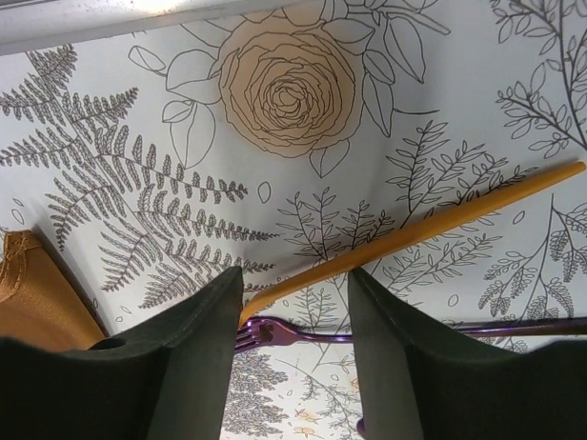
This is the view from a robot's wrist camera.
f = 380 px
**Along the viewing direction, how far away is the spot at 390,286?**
Its depth is about 6.0 in.

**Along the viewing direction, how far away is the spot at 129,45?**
Its depth is about 4.1 in.

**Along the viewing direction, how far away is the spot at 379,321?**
Its depth is about 3.7 in.

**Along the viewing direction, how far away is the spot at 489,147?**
Its depth is about 4.2 in.

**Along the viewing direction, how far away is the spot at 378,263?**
Its depth is about 5.7 in.

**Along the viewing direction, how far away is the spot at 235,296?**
Its depth is about 5.4 in.

